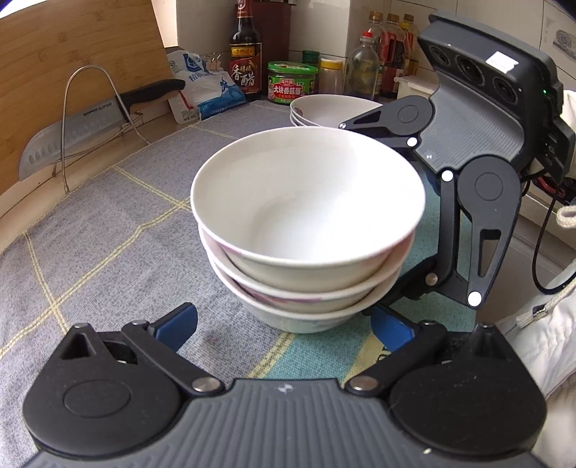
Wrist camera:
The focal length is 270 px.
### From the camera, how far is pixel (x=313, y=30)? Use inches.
18.9 inches.

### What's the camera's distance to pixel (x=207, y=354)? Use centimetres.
14.6 centimetres.

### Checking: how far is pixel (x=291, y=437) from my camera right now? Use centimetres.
4.1 centimetres.

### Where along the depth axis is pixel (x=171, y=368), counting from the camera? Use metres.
0.065 metres.

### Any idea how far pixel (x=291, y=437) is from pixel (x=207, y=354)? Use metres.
0.119 metres.

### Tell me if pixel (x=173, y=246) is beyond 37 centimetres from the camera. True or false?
False.

